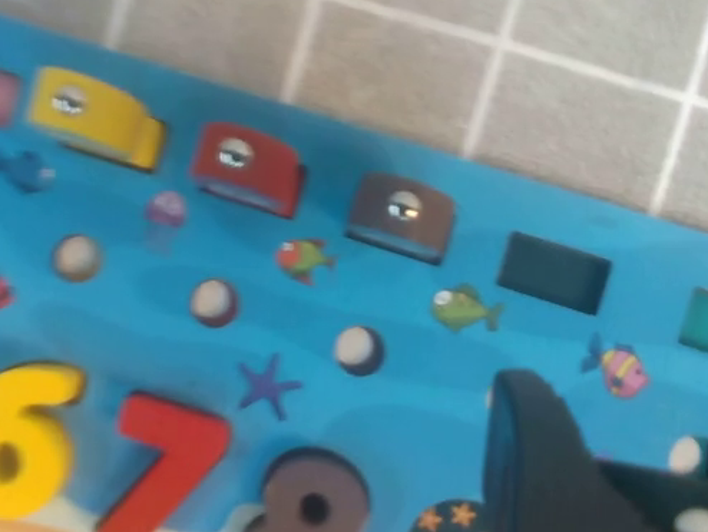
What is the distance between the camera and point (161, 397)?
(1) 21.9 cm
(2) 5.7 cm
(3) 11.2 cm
1

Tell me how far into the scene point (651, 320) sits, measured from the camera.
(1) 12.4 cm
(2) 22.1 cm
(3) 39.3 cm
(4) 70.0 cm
2

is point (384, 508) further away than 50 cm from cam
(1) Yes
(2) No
2

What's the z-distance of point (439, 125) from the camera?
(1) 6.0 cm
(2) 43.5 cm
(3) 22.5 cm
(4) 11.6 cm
3

